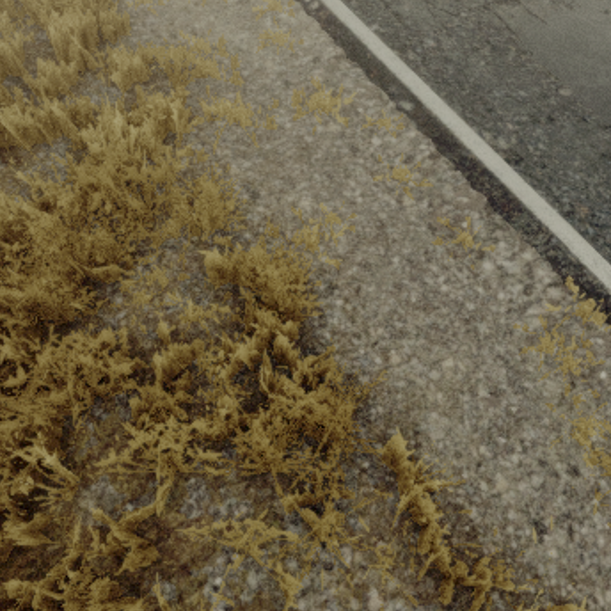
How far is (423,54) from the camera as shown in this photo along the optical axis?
17.3ft

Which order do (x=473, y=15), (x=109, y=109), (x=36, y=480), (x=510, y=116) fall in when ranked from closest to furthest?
(x=36, y=480) < (x=109, y=109) < (x=510, y=116) < (x=473, y=15)

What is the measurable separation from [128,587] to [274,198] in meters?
2.73

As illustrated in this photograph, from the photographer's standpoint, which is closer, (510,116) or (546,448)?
(546,448)

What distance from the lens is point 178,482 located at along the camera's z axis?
3.35 metres

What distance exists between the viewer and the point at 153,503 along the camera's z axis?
3.07 metres

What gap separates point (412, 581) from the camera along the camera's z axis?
10.3ft

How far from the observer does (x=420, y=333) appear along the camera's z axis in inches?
154

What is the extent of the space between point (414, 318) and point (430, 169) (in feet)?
4.80

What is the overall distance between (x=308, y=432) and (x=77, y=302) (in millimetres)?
1631

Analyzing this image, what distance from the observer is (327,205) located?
4.44 meters

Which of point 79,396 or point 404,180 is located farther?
point 404,180

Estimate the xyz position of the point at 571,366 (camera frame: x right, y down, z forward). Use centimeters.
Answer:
(182, 41, 378)

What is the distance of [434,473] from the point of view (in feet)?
10.2

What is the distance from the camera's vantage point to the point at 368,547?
3139mm

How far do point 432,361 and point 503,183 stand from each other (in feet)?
5.65

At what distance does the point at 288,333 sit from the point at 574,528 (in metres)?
2.06

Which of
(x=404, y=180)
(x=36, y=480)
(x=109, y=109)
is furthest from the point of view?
(x=404, y=180)

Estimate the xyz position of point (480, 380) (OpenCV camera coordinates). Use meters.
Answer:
(1.18, 0.49, 3.75)

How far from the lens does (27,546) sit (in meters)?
3.27

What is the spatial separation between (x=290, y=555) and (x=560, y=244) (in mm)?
2928

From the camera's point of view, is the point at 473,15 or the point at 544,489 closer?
the point at 544,489

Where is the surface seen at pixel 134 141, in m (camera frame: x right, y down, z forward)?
(-1.25, -1.23, 4.26)
